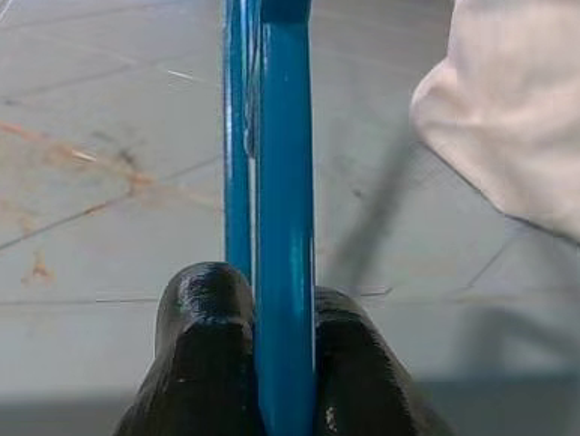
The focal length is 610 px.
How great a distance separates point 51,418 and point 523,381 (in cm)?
12.8

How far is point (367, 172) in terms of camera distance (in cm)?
26.9

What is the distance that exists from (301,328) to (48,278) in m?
0.132

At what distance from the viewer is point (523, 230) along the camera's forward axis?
239 millimetres

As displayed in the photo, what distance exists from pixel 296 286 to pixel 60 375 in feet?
0.344

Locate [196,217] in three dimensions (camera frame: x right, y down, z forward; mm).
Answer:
(-34, 0, 218)

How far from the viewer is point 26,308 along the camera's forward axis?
16.2cm

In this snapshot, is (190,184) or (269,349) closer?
(269,349)

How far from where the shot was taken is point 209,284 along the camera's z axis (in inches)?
3.24

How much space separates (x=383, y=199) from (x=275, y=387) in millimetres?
193

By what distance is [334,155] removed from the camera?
0.281 m

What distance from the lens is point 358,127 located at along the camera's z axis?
0.311 m

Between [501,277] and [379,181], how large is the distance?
0.231 ft

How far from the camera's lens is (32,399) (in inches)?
5.67

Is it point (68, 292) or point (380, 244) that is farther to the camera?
point (380, 244)

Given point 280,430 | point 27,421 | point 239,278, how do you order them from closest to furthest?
point 280,430 < point 239,278 < point 27,421

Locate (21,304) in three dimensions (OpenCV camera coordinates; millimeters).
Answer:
(-75, 24, 163)

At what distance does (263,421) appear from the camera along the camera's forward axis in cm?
6.2

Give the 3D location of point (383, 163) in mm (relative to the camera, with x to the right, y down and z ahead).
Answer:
(41, -24, 279)

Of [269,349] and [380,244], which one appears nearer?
[269,349]

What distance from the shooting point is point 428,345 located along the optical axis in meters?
0.176

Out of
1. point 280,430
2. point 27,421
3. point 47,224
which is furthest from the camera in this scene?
point 47,224

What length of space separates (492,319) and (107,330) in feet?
0.376
